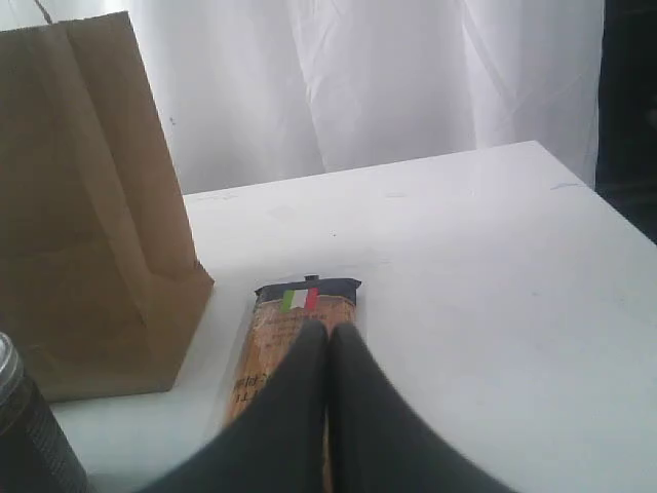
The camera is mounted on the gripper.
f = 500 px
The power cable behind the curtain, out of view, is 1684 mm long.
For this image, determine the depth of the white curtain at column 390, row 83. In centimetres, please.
About 71.1cm
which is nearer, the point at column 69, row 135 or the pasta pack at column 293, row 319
The point at column 69, row 135
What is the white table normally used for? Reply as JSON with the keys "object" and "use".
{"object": "white table", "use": "holding things on a flat surface"}
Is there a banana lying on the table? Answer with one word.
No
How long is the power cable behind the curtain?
It is 1684 mm long.
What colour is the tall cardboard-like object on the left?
The tall object on the left is brown.
